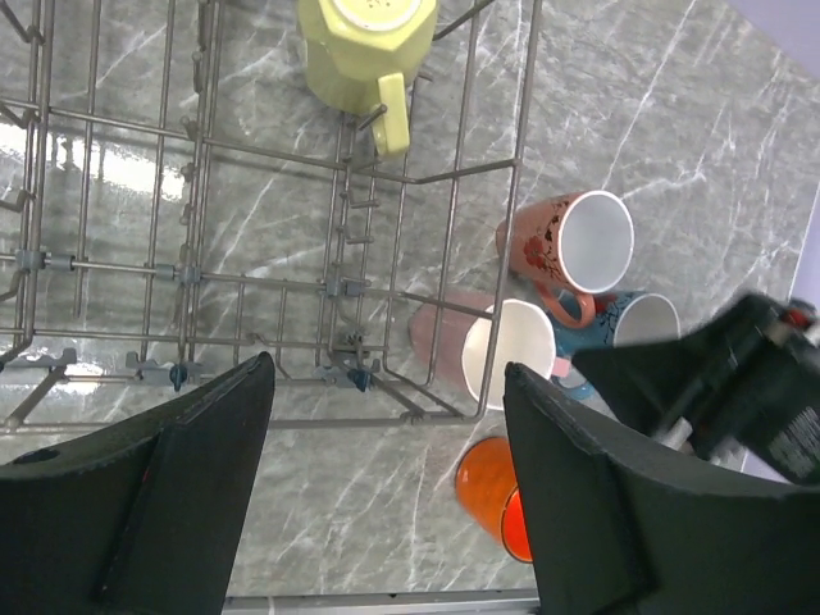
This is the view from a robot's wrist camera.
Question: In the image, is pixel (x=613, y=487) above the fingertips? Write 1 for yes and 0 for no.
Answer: 0

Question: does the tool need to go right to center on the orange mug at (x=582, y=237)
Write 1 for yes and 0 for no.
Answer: 1

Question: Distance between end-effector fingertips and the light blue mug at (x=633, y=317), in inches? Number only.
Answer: 14.6

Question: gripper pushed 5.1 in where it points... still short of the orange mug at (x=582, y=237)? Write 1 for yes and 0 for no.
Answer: 1

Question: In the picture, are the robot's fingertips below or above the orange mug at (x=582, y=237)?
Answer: below

